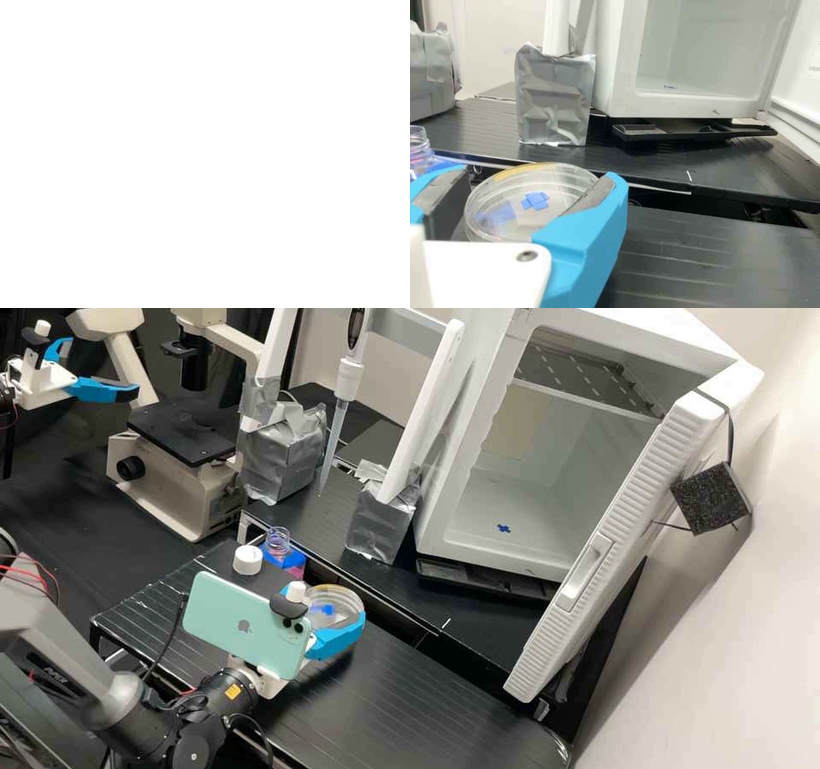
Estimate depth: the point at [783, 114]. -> around 43.0 centimeters
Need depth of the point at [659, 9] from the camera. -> around 64.4 centimeters
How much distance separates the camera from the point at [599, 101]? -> around 39.0 centimeters
